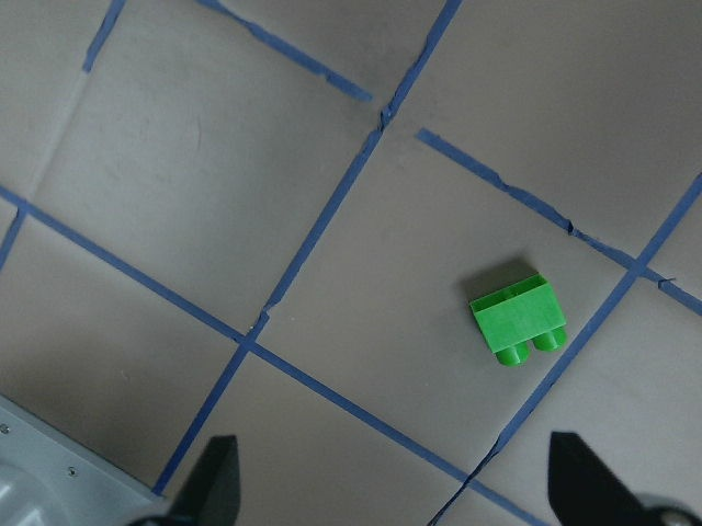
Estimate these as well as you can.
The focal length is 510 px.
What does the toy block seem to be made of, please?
Shiny plastic
How far away does the spot at pixel <60, 80> sit from the point where this was shot?
Around 434 mm.
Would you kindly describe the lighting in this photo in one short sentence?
The lighting is rather dim and soft, with a faint shadow beside the block.
i need the depth for the green brick near <518, 319>
About 398 mm from the camera.
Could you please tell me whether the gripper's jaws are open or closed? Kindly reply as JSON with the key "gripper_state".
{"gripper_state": "open"}
Depth to the spot at pixel <499, 447>, please.
453 mm.
How far into the scene is the spot at pixel <147, 133>, counting from the camera?
434 mm.
